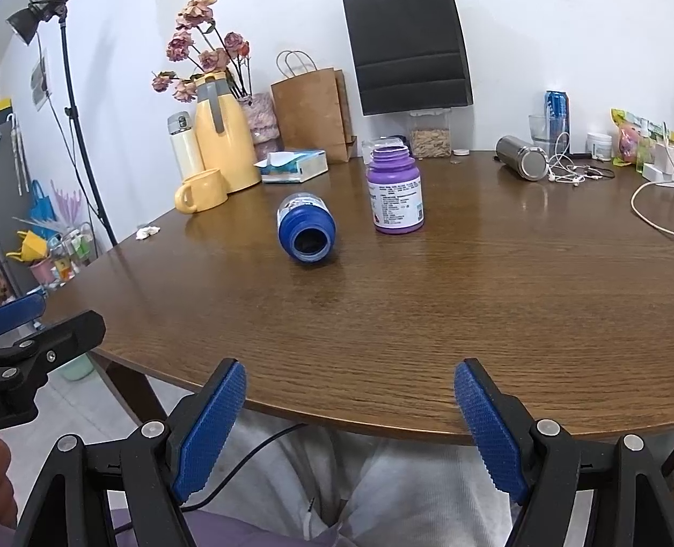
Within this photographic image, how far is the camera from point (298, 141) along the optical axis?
879 mm

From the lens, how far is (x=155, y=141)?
111.8 centimetres

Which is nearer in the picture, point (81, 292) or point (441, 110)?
point (81, 292)

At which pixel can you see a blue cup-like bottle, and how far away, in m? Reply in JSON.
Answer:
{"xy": [307, 227], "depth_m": 0.326}

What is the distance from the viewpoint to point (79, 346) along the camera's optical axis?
12.2 cm

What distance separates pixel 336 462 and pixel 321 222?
25.2cm

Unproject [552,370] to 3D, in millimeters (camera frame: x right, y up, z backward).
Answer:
(141, -64, -176)

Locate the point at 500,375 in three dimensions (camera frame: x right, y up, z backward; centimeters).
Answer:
(10.5, -6.6, -18.7)

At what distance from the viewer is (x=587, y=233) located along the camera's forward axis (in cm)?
31.3

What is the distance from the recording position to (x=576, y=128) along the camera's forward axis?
2.078 feet

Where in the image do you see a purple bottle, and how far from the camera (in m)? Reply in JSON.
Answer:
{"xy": [396, 191], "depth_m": 0.363}

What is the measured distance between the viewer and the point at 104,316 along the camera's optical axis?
35.6 cm

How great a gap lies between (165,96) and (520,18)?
119.8cm

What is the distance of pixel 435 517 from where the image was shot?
0.209 metres

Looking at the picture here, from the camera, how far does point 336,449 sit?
1.030 ft

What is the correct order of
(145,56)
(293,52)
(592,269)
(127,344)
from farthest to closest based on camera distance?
(145,56) > (293,52) > (127,344) > (592,269)

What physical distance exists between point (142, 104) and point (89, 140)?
523mm

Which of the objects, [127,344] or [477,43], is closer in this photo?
[127,344]

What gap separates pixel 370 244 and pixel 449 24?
55.2 centimetres
